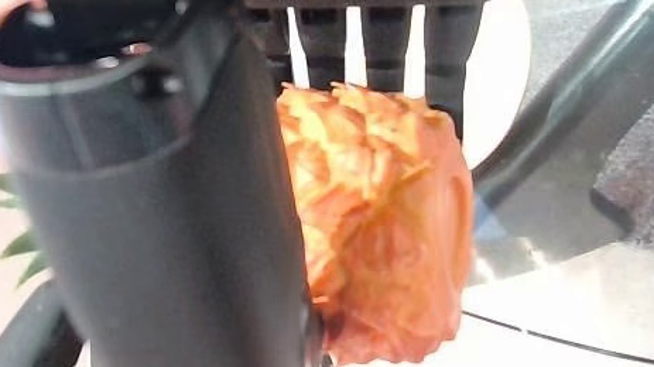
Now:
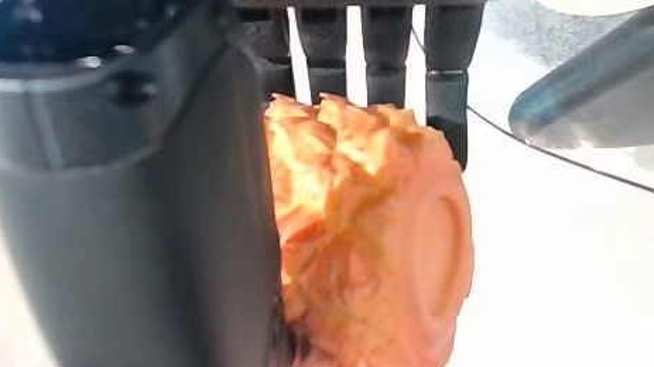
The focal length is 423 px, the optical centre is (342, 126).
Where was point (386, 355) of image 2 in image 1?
moved
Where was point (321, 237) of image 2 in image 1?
moved
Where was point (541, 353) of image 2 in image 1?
out of view
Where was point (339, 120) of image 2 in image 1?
moved
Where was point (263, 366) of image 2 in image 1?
on the gripper
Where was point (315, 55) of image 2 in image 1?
on the gripper
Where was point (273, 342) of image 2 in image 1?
on the gripper
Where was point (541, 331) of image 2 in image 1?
out of view
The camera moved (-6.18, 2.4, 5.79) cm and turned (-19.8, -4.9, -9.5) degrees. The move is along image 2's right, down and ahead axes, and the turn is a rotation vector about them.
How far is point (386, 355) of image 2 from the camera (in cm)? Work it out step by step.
Same point in image 1: it moved, so can't triangulate
Depth ≈ 9.1 cm
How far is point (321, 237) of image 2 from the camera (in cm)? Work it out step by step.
Same point in image 1: it moved, so can't triangulate
Depth ≈ 9.6 cm
